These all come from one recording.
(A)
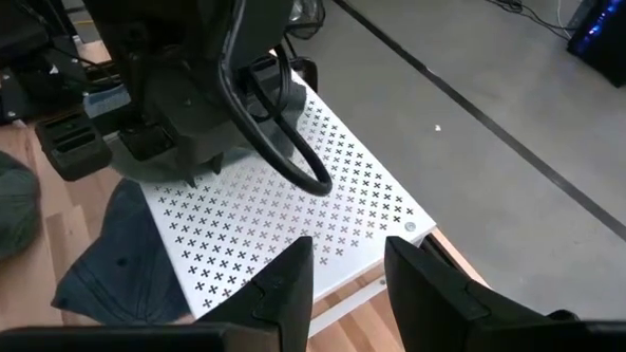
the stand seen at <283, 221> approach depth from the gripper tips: 183 mm.
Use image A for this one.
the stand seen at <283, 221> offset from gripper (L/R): 44 mm to the left.
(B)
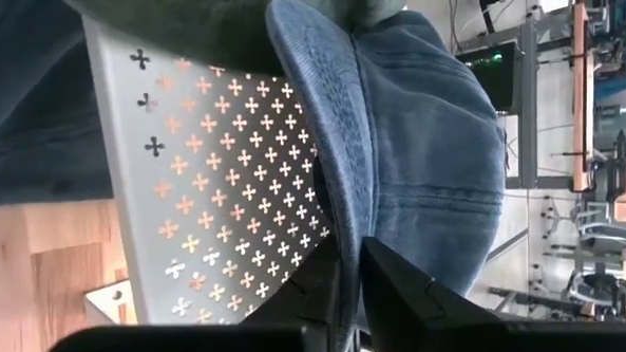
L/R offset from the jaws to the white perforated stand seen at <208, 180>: 54 mm to the left.
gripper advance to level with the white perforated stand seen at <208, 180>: 29 mm.
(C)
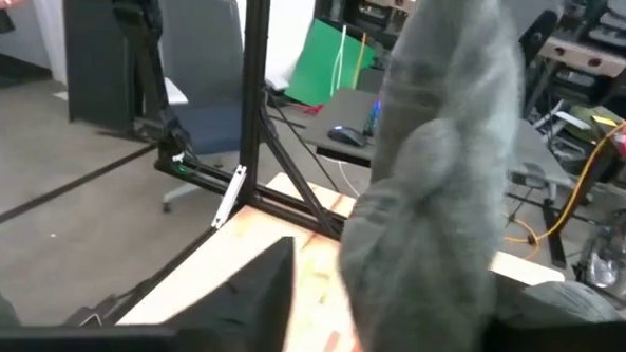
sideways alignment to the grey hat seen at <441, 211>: 14 mm to the right.
